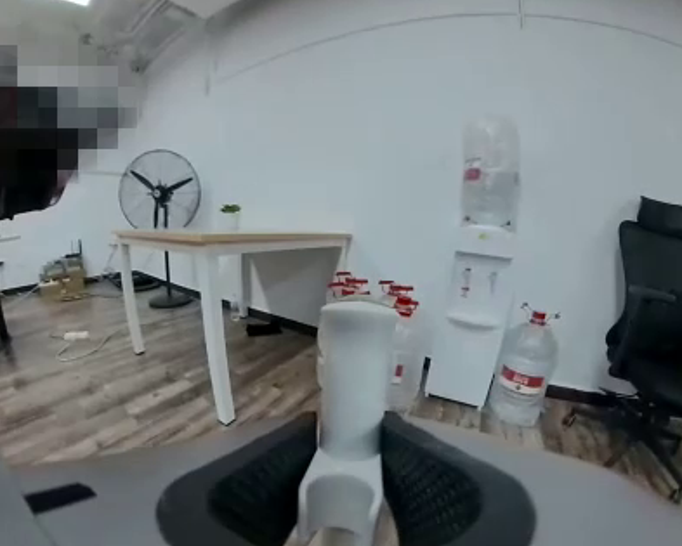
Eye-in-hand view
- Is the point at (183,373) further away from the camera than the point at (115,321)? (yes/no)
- no
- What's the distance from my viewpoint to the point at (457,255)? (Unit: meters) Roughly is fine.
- It's 1.1 m away.
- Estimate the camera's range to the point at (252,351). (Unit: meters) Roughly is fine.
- It's about 1.6 m away.
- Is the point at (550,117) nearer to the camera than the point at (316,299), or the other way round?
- The point at (550,117) is in front.
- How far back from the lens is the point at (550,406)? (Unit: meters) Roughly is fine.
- 1.0 m from the camera.
